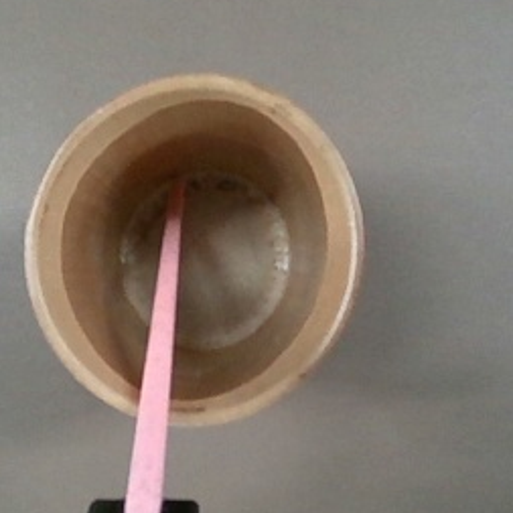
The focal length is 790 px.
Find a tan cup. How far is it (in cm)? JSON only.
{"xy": [270, 260], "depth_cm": 30.2}
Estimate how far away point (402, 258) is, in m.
0.309
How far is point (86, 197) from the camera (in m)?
0.204
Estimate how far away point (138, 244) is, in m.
0.280
